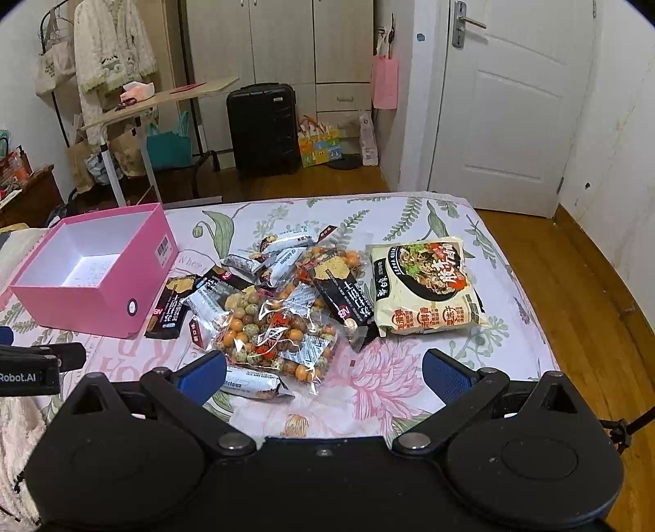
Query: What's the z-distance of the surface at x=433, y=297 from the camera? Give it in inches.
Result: 14.8
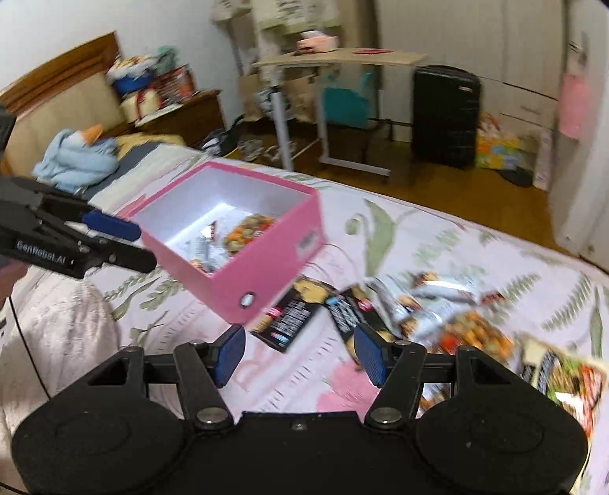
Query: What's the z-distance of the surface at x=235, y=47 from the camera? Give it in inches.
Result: 66.6
